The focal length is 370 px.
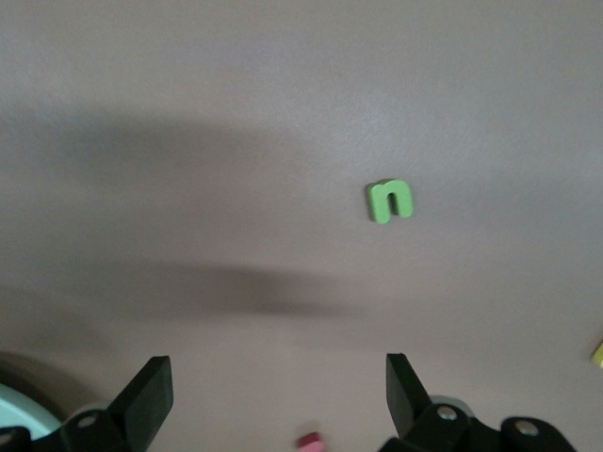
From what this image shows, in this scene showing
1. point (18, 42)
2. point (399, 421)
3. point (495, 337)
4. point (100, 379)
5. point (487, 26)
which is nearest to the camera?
point (399, 421)

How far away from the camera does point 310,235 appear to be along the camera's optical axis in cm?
22.3

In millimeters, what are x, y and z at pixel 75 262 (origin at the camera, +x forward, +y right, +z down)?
(211, -133, 20)

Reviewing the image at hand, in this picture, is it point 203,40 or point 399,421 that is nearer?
point 399,421

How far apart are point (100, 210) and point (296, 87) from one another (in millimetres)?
132

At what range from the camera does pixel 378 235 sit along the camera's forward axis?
22.8cm

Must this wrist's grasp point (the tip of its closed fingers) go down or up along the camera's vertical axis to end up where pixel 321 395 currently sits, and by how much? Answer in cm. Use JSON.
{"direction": "down", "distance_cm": 5.4}

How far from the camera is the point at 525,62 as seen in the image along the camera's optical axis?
0.215 m

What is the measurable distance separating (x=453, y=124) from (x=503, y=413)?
0.214 meters

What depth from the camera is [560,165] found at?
231 millimetres

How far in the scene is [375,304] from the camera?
237mm

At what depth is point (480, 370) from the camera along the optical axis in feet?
0.844

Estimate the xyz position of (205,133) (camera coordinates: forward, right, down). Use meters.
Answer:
(0.204, -0.055, -0.053)

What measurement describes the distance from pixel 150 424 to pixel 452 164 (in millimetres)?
205

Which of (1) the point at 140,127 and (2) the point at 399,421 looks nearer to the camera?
(2) the point at 399,421

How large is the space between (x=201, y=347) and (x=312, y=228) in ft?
0.340

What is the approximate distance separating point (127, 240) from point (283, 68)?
13.3cm

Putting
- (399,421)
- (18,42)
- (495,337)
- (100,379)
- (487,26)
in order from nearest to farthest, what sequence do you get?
(399,421), (18,42), (487,26), (100,379), (495,337)

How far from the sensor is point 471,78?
21.3cm

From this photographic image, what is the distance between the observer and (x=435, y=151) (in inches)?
8.67

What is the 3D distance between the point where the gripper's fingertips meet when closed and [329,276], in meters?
0.077

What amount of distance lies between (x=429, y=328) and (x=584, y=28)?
0.673 feet

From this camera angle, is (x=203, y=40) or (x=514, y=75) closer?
(x=203, y=40)

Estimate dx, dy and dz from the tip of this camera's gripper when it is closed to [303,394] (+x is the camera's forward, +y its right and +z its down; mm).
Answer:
(82, 11, 53)

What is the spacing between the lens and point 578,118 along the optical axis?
0.740 feet

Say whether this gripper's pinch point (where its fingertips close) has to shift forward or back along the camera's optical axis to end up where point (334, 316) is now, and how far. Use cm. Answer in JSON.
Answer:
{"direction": "forward", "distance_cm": 7.2}

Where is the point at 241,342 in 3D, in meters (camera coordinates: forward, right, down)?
(0.233, -0.040, 0.074)
